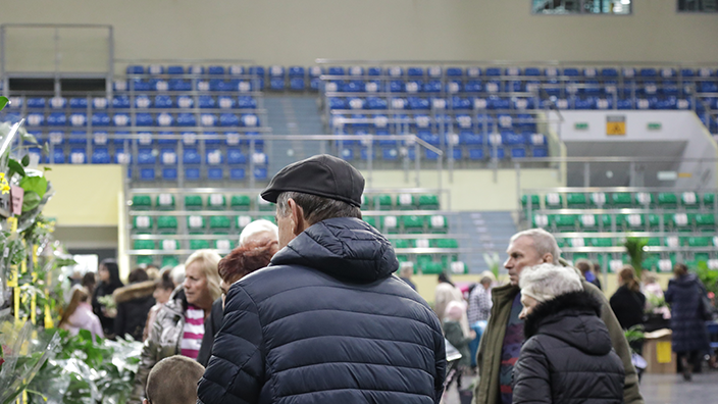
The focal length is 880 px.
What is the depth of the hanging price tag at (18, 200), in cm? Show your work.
Edge pixels: (17, 186), (15, 215)
Real span: about 10.8 cm
Apparent span = sqrt((17 - 15)^2 + (215 - 186)^2) = 29 px
Depth = focal length * real span / apparent span = 880 * 10.8 / 29 = 327.7 cm
